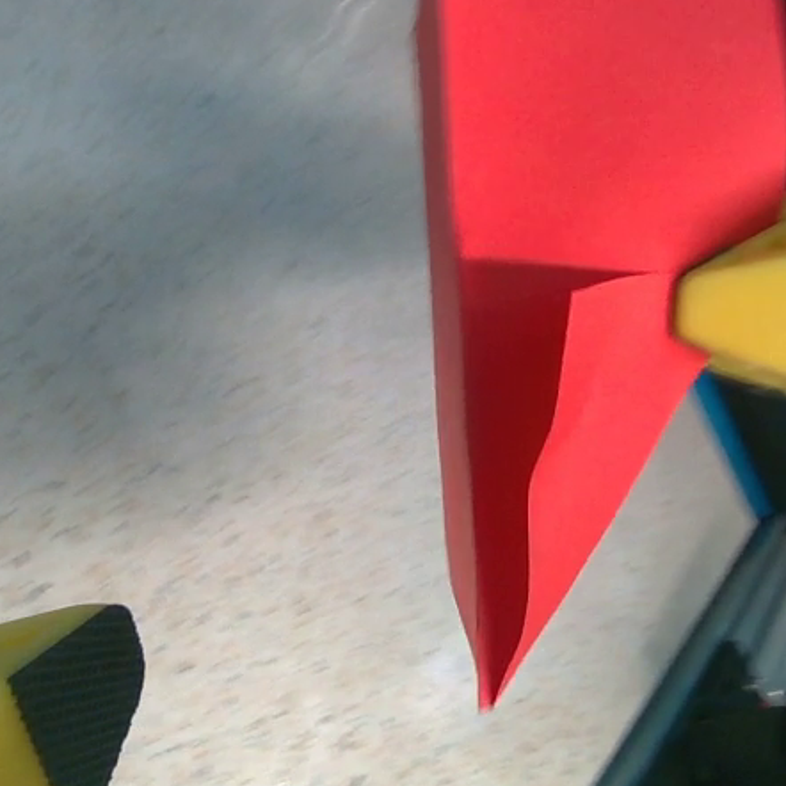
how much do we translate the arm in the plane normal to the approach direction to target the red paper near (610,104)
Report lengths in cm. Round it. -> right: 3 cm / up: 6 cm
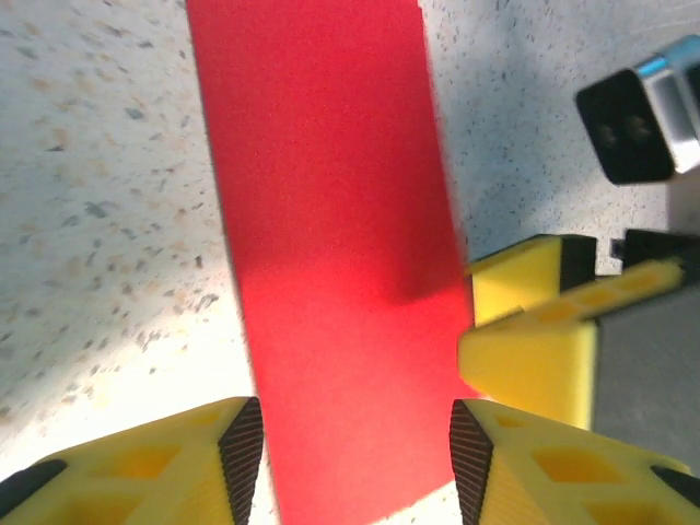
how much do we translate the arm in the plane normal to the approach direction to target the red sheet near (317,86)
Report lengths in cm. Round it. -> left: 1 cm / up: 6 cm
